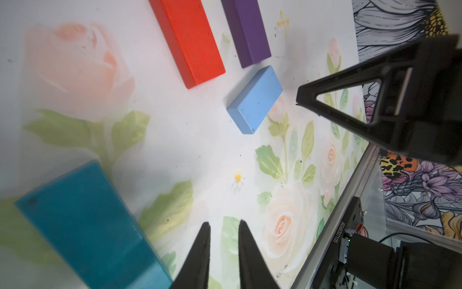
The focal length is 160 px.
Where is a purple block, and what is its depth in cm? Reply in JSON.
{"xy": [241, 10], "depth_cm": 13.2}
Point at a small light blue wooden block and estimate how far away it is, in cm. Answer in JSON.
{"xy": [249, 108], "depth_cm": 14.0}
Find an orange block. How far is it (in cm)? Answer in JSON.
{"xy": [182, 17], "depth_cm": 10.3}
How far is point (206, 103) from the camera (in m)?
0.133
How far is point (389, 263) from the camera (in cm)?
22.9
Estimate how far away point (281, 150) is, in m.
0.189
